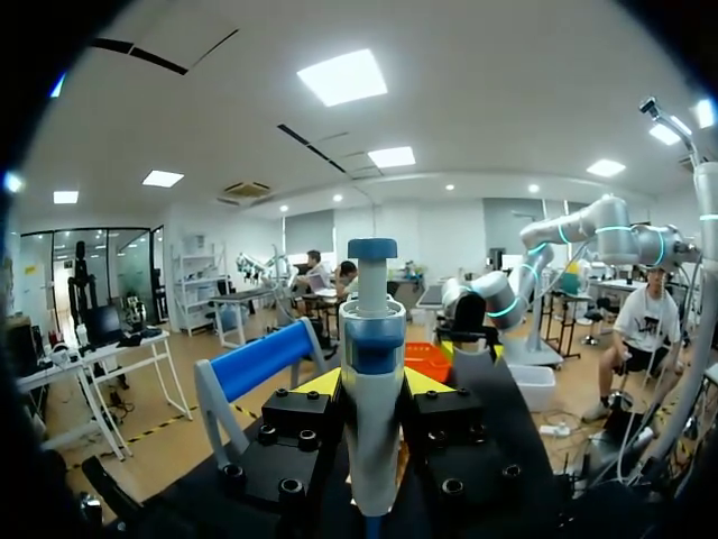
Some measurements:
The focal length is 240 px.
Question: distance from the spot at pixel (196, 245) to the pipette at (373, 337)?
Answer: 5.06 m

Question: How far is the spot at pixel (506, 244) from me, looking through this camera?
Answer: 4.95 m

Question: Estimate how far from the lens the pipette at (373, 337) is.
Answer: 0.08 m

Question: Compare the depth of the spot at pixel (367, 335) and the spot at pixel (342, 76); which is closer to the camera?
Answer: The spot at pixel (367, 335)

